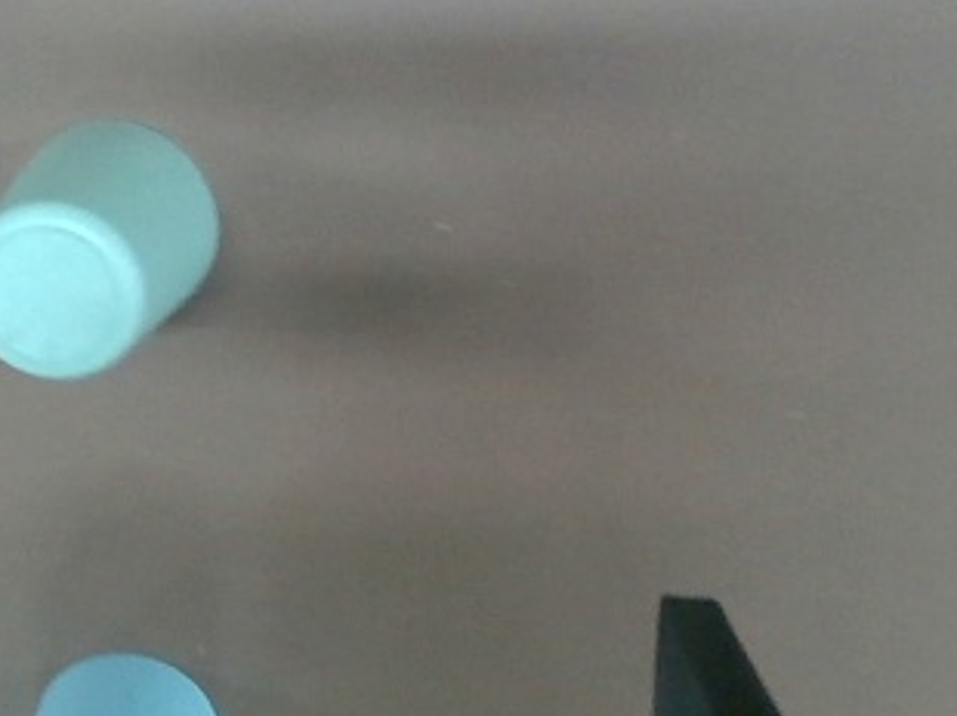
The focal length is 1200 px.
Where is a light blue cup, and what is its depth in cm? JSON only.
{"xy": [97, 239], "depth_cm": 35.3}
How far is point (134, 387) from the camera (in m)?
0.459
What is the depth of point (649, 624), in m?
0.480
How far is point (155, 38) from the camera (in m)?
0.427
